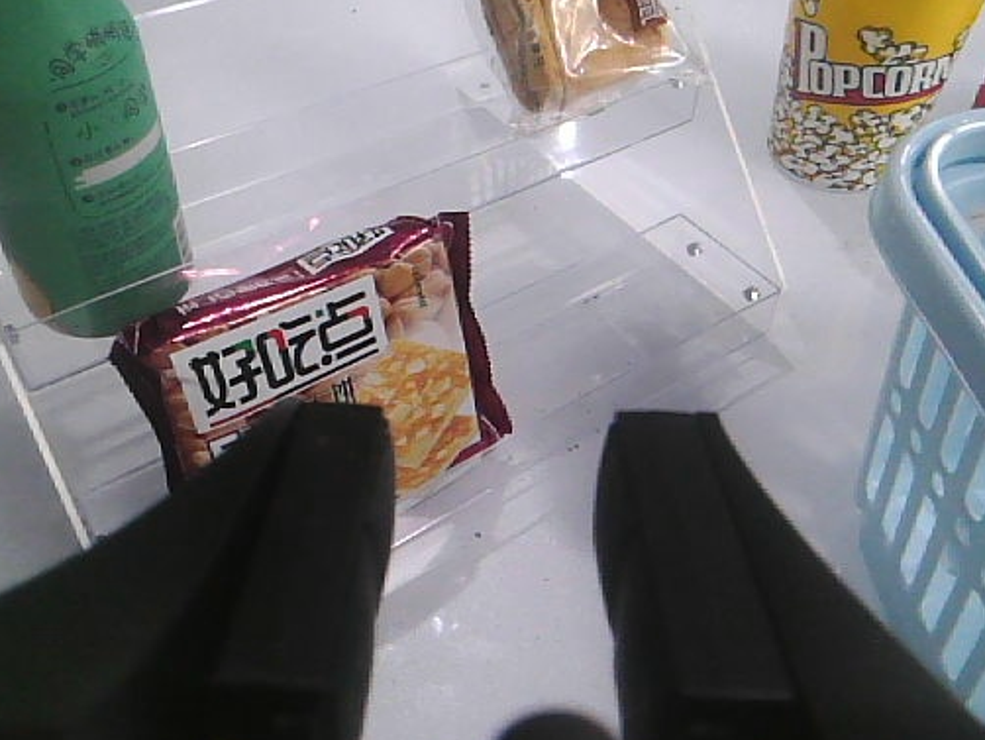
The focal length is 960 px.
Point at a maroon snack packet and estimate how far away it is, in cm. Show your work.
Location: (365, 318)
Endpoints: (162, 443), (479, 329)
Size in pixels = √((479 - 162)² + (443 - 329)²) = 337 px
Real size ≈ 13.5 cm
Distance = focal length · real size / size in pixels = 960 · 13.5 / 337 = 38.5 cm
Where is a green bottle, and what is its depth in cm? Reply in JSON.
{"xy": [34, 44], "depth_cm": 30.0}
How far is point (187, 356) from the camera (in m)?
0.343
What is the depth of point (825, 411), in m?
0.487
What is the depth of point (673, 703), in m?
0.073
